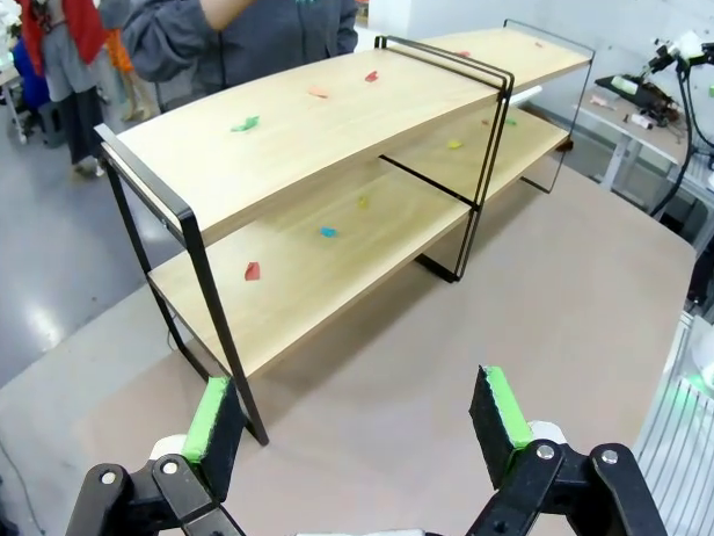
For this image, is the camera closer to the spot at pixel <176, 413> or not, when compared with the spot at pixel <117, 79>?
Yes
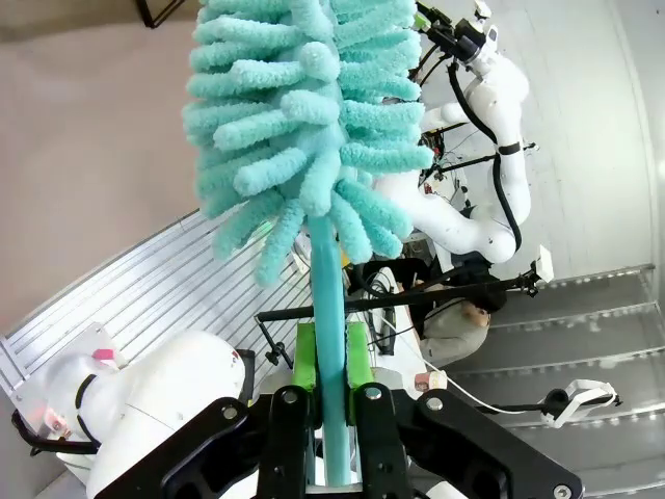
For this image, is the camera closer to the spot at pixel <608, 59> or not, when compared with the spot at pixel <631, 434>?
No
